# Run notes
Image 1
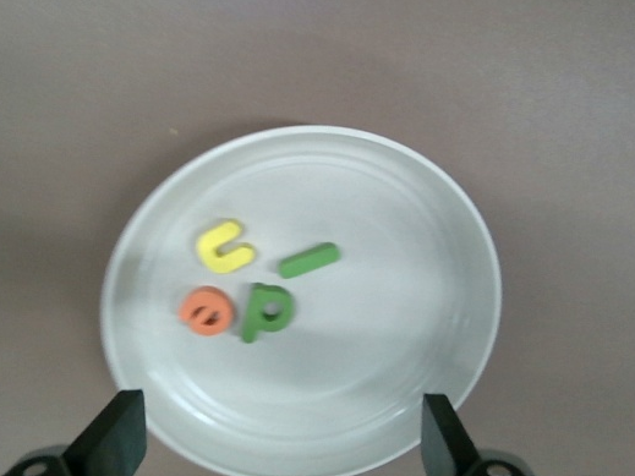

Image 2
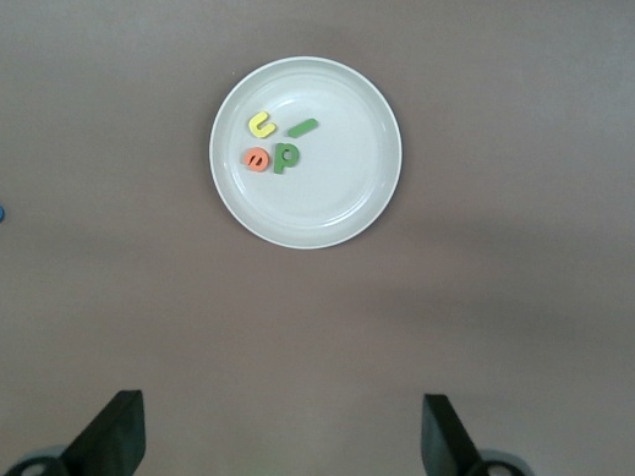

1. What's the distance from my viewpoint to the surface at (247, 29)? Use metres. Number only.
0.479
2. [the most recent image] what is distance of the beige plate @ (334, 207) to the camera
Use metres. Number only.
0.525
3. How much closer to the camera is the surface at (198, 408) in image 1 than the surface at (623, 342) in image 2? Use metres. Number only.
0.302
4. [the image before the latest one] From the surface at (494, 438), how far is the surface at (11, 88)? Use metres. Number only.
0.335
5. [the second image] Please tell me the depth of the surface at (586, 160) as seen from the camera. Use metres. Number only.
0.506
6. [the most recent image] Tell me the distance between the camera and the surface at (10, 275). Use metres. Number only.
0.565
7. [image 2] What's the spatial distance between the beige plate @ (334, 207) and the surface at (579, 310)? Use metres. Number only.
0.314
